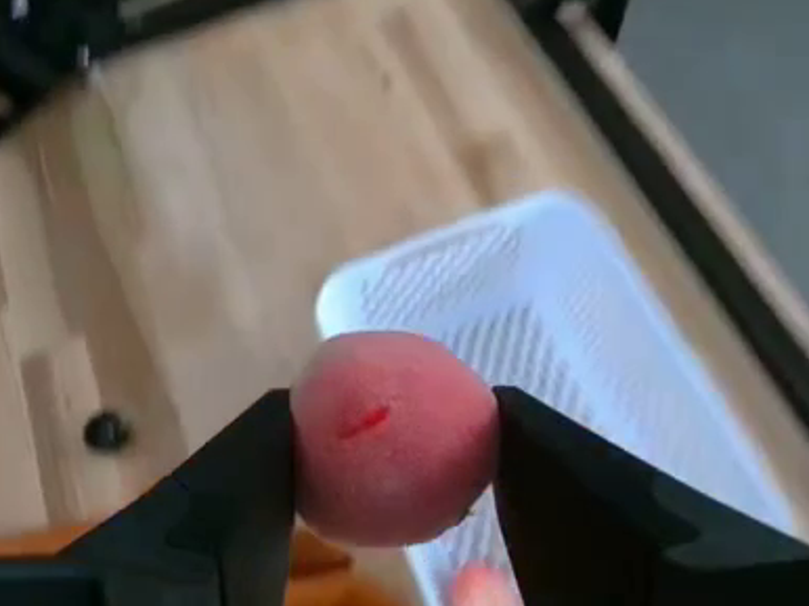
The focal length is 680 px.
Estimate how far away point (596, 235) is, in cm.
33.4
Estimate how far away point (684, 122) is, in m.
1.492
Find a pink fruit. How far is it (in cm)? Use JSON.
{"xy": [390, 403], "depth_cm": 9.3}
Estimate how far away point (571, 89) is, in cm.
47.2
